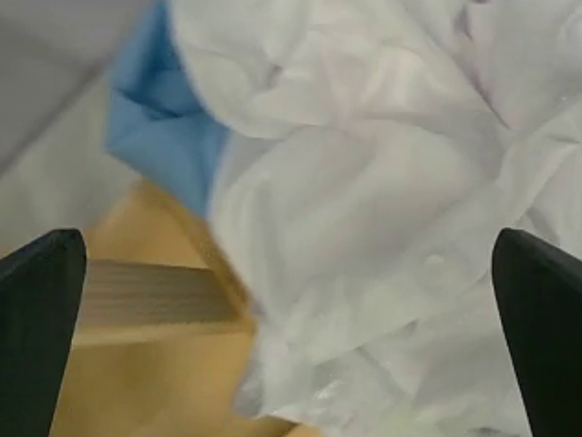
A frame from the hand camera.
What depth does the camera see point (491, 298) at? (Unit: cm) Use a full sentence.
From the lens, point (491, 298) is about 30.5 cm away.

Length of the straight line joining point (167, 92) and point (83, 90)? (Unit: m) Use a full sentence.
A straight line from point (167, 92) to point (83, 90) would be 0.271 m long.

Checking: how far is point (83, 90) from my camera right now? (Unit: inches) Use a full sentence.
Point (83, 90) lies at roughly 26.0 in from the camera.

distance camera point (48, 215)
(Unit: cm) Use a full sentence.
In this image, the depth of point (48, 215) is roughly 65.2 cm.

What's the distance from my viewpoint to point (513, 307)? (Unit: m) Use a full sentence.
From where the picture was taken, point (513, 307) is about 0.140 m away.

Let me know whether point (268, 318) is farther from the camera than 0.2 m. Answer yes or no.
Yes.

